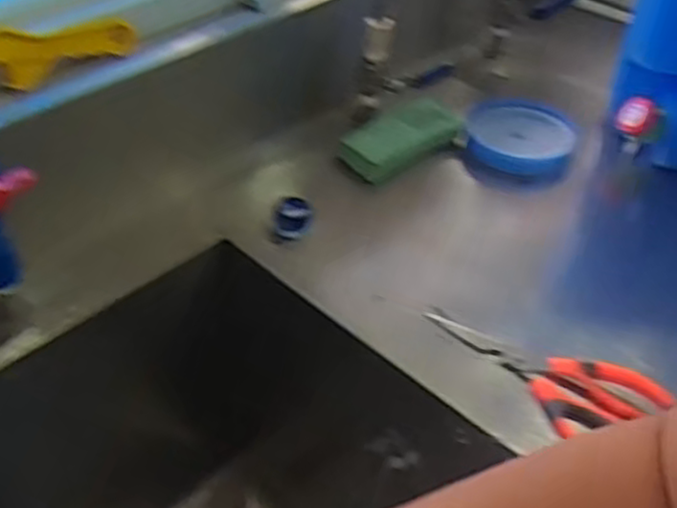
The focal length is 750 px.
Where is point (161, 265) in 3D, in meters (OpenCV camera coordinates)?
(-0.174, 0.011, 0.722)

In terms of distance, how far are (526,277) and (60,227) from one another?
0.45m

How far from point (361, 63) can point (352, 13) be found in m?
0.06

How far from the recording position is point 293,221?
721 mm

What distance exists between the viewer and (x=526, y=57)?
1.07 m

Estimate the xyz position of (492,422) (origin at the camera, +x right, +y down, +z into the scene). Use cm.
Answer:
(11.7, 12.8, 58.6)

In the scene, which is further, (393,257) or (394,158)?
(394,158)

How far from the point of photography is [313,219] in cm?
73.5

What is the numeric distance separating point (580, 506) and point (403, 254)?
1.279 ft

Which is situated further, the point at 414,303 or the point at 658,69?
the point at 658,69

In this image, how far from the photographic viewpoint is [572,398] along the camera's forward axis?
604mm

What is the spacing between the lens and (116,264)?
0.72 m

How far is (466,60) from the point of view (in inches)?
41.06

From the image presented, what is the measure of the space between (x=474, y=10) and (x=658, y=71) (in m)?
0.28

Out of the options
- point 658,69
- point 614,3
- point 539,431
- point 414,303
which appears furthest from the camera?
point 614,3

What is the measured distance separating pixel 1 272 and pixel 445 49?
2.200 ft

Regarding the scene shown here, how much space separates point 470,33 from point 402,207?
1.159ft

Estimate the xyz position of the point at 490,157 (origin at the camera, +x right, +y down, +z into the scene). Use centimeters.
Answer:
(17.0, -10.8, 84.2)

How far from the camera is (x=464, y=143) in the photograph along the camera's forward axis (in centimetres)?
85.4

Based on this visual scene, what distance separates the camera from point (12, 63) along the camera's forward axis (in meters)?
0.64

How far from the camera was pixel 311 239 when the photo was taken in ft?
2.38

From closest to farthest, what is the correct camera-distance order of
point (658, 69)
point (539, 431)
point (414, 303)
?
point (539, 431)
point (414, 303)
point (658, 69)

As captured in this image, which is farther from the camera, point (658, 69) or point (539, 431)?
point (658, 69)
